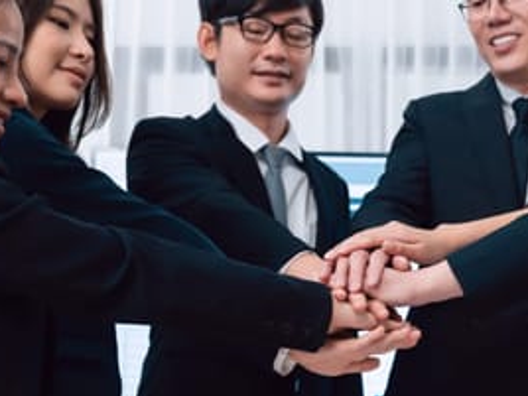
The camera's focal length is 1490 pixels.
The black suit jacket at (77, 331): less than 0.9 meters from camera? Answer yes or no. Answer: no
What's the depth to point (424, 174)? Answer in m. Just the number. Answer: 2.24
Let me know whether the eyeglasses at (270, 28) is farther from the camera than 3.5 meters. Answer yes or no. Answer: no
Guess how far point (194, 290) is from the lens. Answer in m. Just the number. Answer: 1.69
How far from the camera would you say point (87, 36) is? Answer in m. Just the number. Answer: 2.12
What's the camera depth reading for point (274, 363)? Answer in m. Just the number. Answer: 2.17
